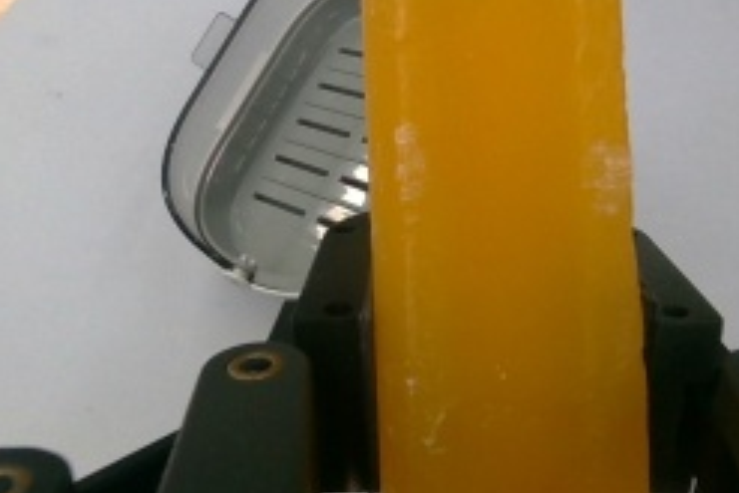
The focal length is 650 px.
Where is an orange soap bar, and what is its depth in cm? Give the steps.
Position in the image: (507, 285)
Endpoints: (371, 293), (637, 282)
Size in the image = √((637 - 371)² + (293 - 282)²) = 266 px
Actual size ≈ 3.3 cm
Distance from the camera = focal length × actual size / size in the image = 650 × 3.3 / 266 = 8.1 cm
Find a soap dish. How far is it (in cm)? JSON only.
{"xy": [270, 168], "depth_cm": 22.4}
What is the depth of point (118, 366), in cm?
25.9
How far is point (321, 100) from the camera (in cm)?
23.1
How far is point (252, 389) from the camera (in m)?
0.072
